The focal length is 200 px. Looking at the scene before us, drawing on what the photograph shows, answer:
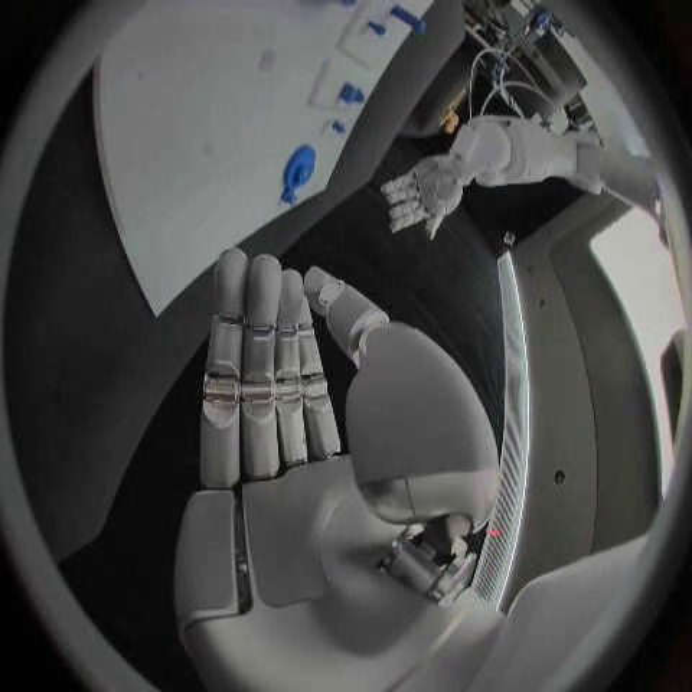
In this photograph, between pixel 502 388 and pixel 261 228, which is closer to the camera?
pixel 261 228

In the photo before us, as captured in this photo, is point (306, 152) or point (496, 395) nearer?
point (306, 152)

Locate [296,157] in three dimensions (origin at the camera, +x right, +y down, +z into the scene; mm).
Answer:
(-66, -220, 229)

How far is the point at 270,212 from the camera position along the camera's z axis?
0.28 metres

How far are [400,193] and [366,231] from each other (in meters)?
0.67

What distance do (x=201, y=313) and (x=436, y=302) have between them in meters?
1.22

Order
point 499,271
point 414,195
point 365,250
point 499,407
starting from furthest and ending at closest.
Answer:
point 499,271, point 499,407, point 365,250, point 414,195

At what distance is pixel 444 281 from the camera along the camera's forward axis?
1.25m

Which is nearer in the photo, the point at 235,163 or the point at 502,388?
the point at 235,163

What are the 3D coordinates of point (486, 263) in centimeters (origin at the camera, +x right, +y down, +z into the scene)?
(184.4, -82.2, 194.8)

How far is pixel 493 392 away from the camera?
1.30 m

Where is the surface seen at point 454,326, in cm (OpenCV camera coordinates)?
(77.5, -9.5, 117.5)

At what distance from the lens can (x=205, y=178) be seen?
0.424 ft

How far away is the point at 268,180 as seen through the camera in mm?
221

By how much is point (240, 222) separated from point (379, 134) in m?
0.47

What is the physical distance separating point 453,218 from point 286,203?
83.17 inches

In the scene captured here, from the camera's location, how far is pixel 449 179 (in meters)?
0.31

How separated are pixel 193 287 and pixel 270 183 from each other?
0.523 ft

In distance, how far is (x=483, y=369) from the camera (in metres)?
1.27

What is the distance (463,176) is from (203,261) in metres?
0.48

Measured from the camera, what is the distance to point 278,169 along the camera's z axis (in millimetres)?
222

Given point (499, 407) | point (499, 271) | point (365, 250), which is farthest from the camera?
point (499, 271)

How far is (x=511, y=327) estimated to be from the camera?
1.68m
